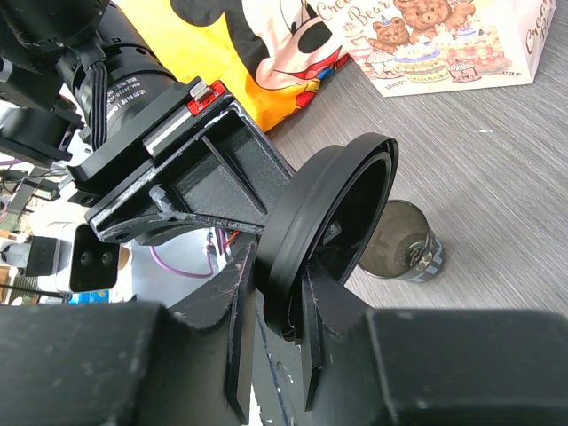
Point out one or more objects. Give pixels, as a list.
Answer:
- black round plastic lid (342, 200)

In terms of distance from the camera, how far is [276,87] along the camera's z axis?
0.652 metres

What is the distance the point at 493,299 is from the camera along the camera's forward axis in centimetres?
36.9

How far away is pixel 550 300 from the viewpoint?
33.7 centimetres

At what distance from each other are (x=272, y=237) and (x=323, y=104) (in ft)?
1.970

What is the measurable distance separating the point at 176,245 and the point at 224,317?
820 mm

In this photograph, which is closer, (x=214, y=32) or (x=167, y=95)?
(x=167, y=95)

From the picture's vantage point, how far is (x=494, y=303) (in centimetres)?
36.7

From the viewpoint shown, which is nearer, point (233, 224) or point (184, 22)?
point (233, 224)

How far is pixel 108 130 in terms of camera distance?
18.7 centimetres

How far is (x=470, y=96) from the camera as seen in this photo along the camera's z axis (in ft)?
1.535

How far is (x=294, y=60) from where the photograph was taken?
0.622m

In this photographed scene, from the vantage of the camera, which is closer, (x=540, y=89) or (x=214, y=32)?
(x=540, y=89)

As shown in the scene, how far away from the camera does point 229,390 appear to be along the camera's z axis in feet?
0.211

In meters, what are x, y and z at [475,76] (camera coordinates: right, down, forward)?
(0.244, -0.174, 0.442)

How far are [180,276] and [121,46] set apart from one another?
0.655 m

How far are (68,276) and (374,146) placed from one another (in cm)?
18.1

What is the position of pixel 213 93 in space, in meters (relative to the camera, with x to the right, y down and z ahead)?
(-0.035, -0.057, 0.166)
